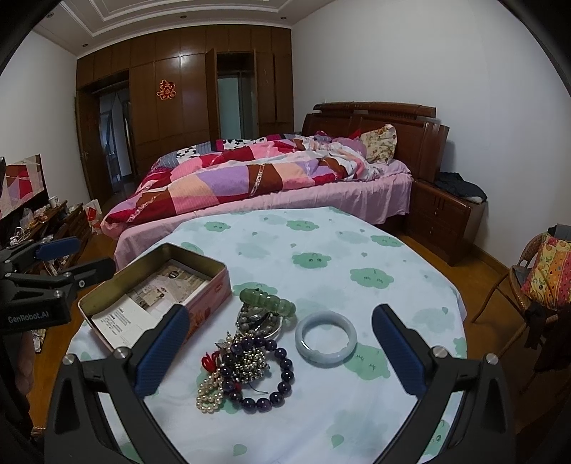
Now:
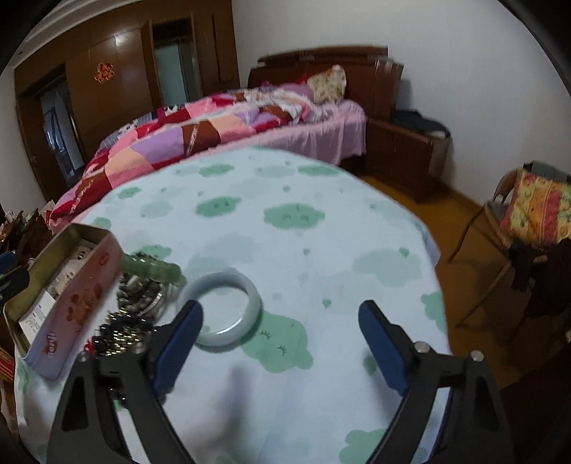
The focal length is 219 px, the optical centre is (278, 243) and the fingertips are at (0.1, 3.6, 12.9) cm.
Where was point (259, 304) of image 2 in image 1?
[356, 338]
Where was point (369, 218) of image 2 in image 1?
[423, 285]
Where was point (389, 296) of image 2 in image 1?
[434, 338]
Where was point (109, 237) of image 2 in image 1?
[224, 270]
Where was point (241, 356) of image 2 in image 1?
[344, 370]
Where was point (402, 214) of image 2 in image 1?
[444, 284]
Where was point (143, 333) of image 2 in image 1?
[267, 352]
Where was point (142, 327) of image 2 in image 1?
[268, 348]
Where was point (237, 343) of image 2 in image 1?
[341, 362]
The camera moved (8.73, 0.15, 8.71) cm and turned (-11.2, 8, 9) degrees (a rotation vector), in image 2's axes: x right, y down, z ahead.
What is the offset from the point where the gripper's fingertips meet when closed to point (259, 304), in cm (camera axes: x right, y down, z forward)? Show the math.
Same point in image 1: (356, 338)
Lens distortion: too large to triangulate
Depth by eye ≈ 17.6 cm
Right of the camera = (x - centre x) × depth / focal length = (259 - 278) × 17.6 / 219 = -1.5 cm
Down from the camera = (y - centre y) × depth / focal length = (304 - 243) × 17.6 / 219 = 4.9 cm
Offset = (right, down, depth) - fingertips = (-1.5, 4.9, 17.6) - (0.1, 3.6, 12.9) = (-1.6, 1.3, 4.7) cm
Between the fingers? no
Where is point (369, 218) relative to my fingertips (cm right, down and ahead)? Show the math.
Same point in image 1: (423, 285)
Lens distortion: too large to triangulate
Depth by eye ≈ 23.7 cm
Right of the camera ≈ 10.6 cm
Down from the camera ≈ -2.9 cm
Offset = (right, down, depth) - fingertips = (10.6, -2.9, 23.7) - (0.1, 3.6, 12.9) = (10.5, -6.5, 10.8) cm
Between the fingers? no
